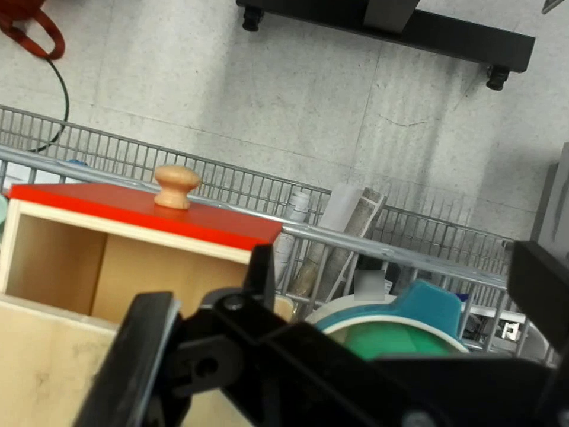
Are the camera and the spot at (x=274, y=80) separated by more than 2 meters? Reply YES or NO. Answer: NO
